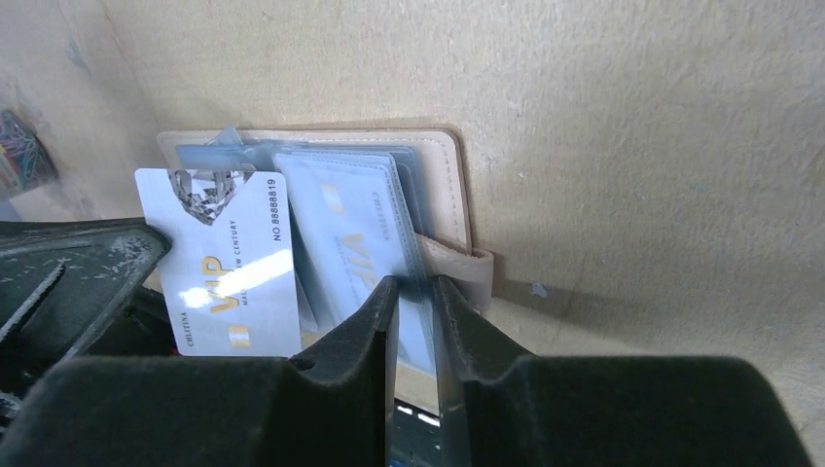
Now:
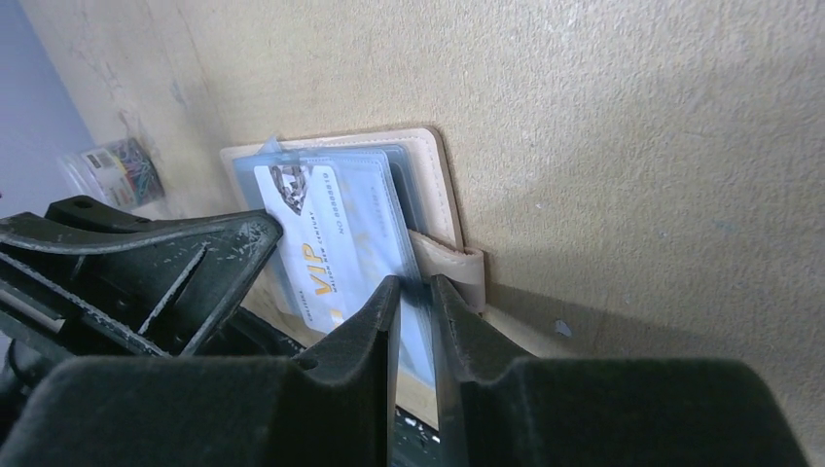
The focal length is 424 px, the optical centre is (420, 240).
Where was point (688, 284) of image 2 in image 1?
[660, 241]
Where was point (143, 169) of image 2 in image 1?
[27, 147]
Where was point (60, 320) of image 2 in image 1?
out of view
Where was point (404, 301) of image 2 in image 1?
moved
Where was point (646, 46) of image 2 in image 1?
[638, 20]
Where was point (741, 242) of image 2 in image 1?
[710, 201]
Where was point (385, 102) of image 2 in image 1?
[356, 70]
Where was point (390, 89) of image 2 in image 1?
[362, 57]
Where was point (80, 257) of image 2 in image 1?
out of view
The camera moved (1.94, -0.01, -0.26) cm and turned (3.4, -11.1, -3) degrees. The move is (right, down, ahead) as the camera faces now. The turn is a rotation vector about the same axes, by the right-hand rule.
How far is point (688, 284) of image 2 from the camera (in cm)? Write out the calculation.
In image 1: (660, 241)
Lens distortion: small
With the camera's turn undone = (660, 241) rotated by (-3.4, 11.1, 3) degrees = (783, 285)
Shift in x = 783 - 688 = 95 px
Pixels from centre = 783 - 420 = 363 px
Depth = (focal length * move right - pixels from centre * move ahead) / shift = (424 * 1.94 - 363 * (-0.26)) / 95 = (822.56 - (-94.38)) / 95 = 916.94 / 95 = 9.7 cm
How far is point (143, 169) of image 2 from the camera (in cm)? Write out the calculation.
In image 1: (27, 147)
Lens distortion: small
With the camera's turn undone = (27, 147) rotated by (-3.4, 11.1, 3) degrees = (165, 168)
Shift in x = 165 - 143 = 22 px
Pixels from centre = 165 - 420 = -255 px
Depth = (focal length * move right - pixels from centre * move ahead) / shift = (424 * 1.94 - (-255) * (-0.26)) / 22 = (822.56 - 66.3) / 22 = 756.26 / 22 = 34.4 cm
